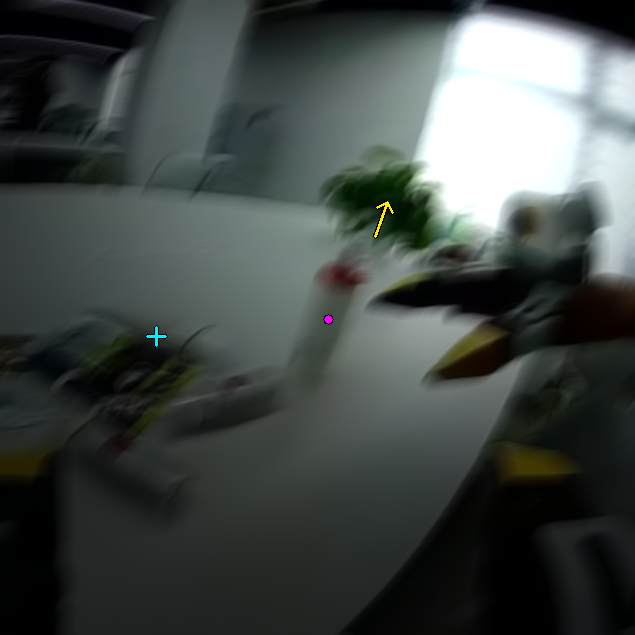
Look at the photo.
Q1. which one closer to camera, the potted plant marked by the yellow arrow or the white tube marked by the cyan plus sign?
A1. white tube

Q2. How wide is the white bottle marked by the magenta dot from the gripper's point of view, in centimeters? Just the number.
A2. 4.4

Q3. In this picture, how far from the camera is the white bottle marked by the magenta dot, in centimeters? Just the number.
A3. 38.0

